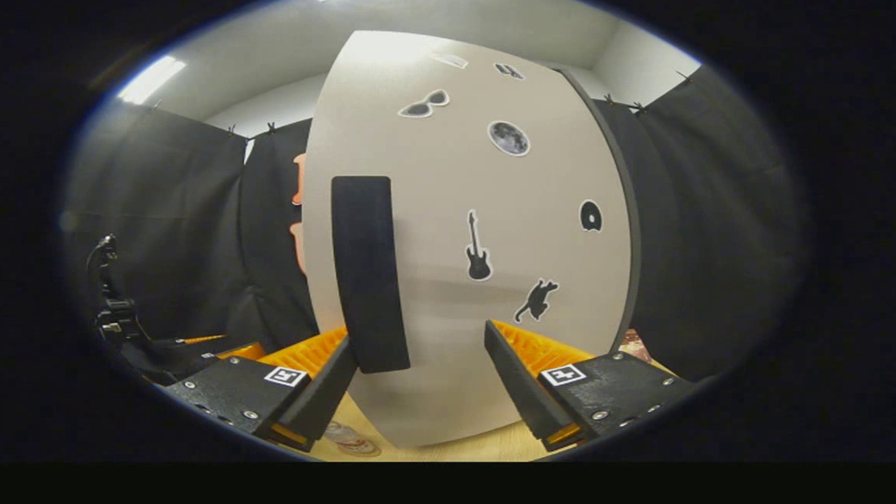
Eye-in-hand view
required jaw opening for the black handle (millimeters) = 33
